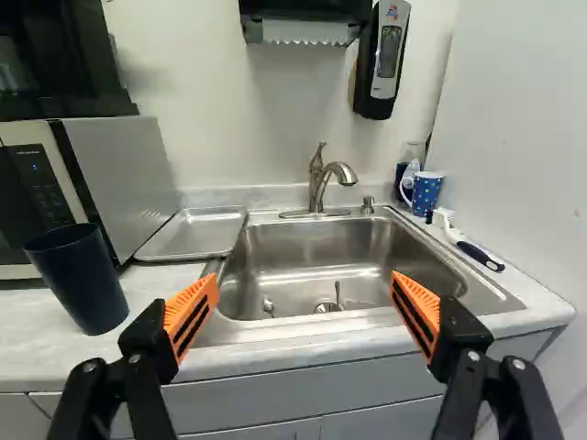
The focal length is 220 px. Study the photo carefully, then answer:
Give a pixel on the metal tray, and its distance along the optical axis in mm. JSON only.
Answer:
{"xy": [193, 235], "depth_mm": 664}

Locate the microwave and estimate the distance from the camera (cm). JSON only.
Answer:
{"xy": [128, 175], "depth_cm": 51.1}

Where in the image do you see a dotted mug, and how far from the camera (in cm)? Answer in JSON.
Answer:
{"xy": [426, 193], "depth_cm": 72.3}

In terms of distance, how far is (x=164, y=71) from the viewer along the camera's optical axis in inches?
25.44

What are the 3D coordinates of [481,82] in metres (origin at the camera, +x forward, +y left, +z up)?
(0.564, -0.473, 0.389)

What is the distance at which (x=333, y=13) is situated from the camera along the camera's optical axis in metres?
0.47

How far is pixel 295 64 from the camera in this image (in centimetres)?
68.3

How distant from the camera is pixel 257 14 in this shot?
0.46 meters

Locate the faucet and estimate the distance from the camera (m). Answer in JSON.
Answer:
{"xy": [324, 179], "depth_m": 0.676}

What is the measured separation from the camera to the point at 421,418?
46.5cm

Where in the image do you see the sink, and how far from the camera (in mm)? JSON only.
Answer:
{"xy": [307, 253], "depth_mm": 793}

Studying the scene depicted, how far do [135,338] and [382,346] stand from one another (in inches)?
13.84

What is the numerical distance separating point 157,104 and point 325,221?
65.5 cm

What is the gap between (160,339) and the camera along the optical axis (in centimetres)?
11.2

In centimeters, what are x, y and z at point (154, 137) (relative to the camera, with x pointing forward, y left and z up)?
(63.1, 42.8, 26.7)

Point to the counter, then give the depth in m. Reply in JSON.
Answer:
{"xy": [266, 355], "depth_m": 0.332}

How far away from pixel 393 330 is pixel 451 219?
49.2cm

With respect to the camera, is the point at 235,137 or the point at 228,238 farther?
the point at 235,137

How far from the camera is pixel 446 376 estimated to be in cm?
11.3

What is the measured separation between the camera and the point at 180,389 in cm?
33.0

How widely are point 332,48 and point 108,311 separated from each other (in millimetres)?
873

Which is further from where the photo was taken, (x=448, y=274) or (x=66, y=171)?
(x=448, y=274)

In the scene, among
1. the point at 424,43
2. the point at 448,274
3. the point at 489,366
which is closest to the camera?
the point at 489,366
